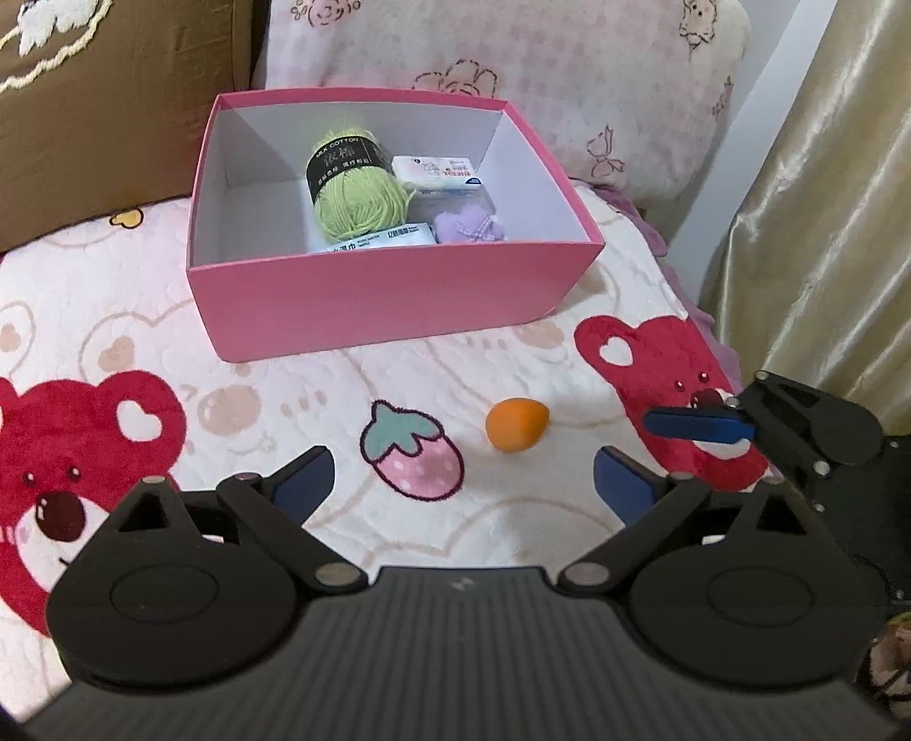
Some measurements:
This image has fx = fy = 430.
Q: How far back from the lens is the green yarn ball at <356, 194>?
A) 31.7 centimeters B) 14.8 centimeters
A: A)
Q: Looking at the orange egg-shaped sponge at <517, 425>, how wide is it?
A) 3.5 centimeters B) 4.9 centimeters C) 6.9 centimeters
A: B)
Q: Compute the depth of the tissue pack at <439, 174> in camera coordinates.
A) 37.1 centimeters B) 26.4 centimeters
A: A)
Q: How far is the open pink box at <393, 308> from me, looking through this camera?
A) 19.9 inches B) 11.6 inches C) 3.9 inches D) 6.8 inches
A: B)
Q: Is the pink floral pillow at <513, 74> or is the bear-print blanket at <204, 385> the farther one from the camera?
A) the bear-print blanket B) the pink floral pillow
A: B)
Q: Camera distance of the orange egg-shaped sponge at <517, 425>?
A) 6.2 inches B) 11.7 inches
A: B)
